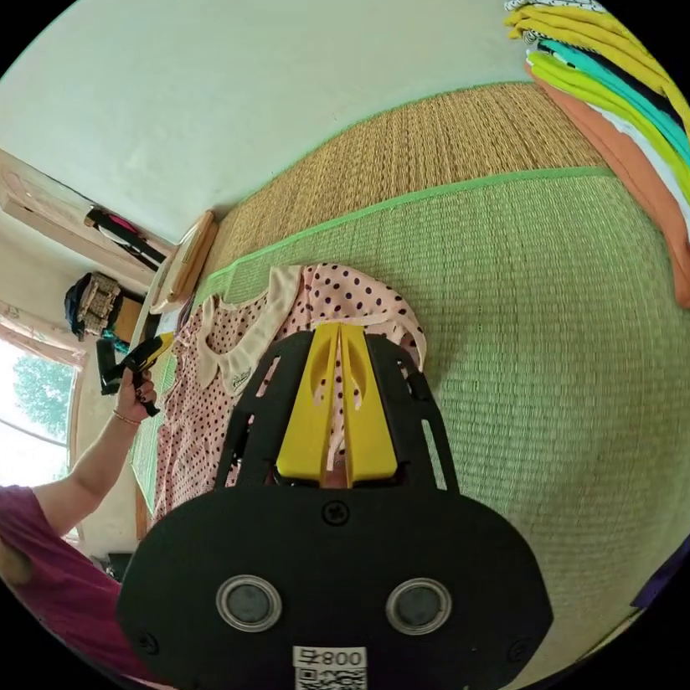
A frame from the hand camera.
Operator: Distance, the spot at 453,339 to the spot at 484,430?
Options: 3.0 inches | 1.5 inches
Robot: 3.0 inches
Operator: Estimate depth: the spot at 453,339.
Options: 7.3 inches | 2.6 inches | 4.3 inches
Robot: 7.3 inches
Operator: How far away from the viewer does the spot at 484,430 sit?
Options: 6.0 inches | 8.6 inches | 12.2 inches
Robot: 6.0 inches
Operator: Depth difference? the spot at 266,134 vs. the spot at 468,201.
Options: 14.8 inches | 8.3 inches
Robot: 8.3 inches
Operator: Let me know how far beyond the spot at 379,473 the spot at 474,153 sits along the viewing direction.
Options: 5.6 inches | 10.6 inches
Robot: 5.6 inches
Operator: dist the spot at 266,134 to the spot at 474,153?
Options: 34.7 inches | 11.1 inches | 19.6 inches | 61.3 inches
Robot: 19.6 inches
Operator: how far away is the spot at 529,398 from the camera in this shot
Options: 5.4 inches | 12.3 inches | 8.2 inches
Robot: 5.4 inches
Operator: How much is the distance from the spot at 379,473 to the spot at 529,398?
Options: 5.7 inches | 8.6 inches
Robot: 5.7 inches
